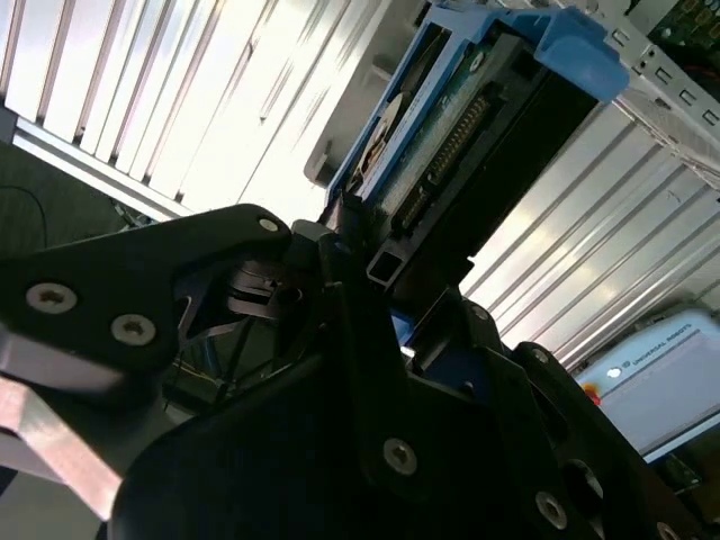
**How far back from the lens is point (582, 141)?
A: 382.0 centimetres
B: 46.2 centimetres
C: 188.9 centimetres
D: 93.4 centimetres**
B

**Depth estimate for point (206, 136), please.
A: 32.4 centimetres
B: 47.8 centimetres
C: 22.0 centimetres
D: 14.9 centimetres**
B

**Let me know the depth of point (68, 407).
A: 6.2 centimetres
B: 2.9 centimetres**
A

**Camera distance of point (219, 284)?
A: 15.7 centimetres
B: 10.3 centimetres**
B

